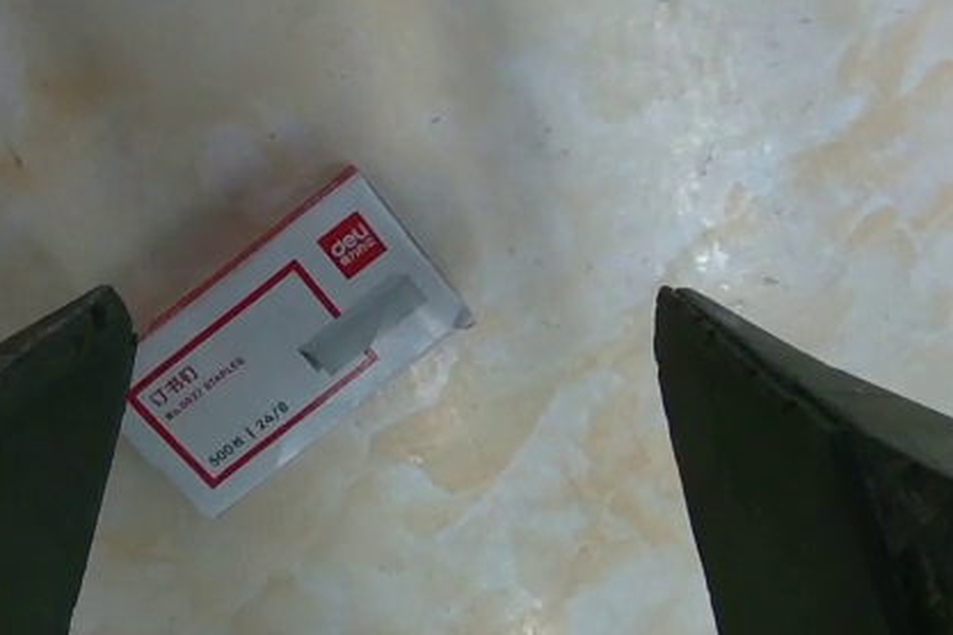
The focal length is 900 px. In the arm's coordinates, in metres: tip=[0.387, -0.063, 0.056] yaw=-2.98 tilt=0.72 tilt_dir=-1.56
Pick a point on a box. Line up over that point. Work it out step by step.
Box: at (268, 355)
Going straight down, the gripper lands at: (379, 275)
Offset right in the picture ≈ -0.022 m
Offset up in the picture ≈ -0.015 m
Picture right, in the arm's axes = (cos(yaw), sin(yaw)) = (cos(-2.98), sin(-2.98)) = (-0.987, -0.161)
Picture up, in the arm's axes = (-sin(yaw), cos(yaw)) = (0.161, -0.987)
Move = offset right * picture right + offset up * picture up = -0.022 * (-0.987, -0.161) + (-0.015) * (0.161, -0.987) = (0.019, 0.018) m
Target = tip + move = (0.387, -0.063) + (0.019, 0.018) = (0.406, -0.045) m
Length of the move = sqrt(0.019^2 + 0.018^2) = 0.026 m
Lined up to begin with (within 0.02 m)? 0.026 >= 0.02, so no
